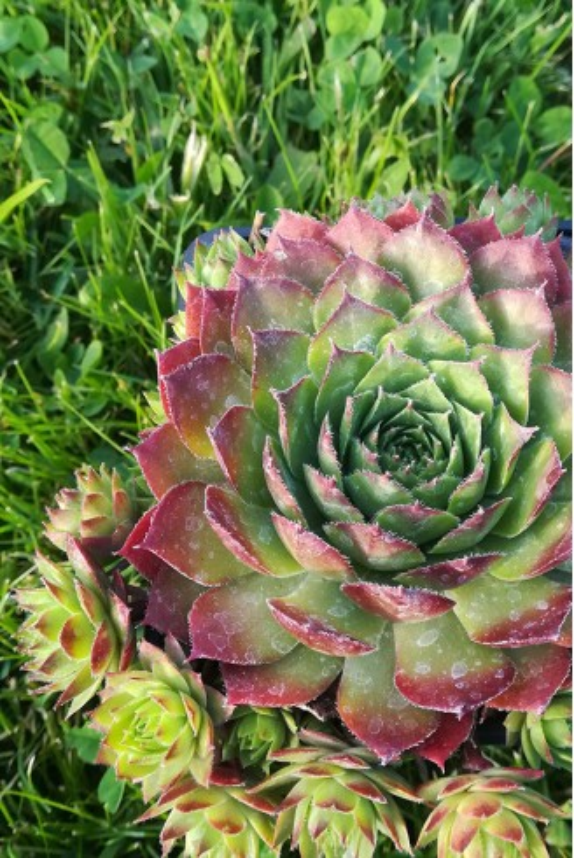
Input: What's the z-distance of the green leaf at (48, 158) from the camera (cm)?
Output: Approximately 52.6 centimeters
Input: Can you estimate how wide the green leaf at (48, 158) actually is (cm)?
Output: Approximately 1.3 centimeters
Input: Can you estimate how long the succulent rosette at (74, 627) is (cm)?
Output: Approximately 3.6 centimeters
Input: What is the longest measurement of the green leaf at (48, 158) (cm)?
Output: Approximately 2.6 centimeters
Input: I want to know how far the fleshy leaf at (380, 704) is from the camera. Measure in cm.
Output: Approximately 33.9 centimeters
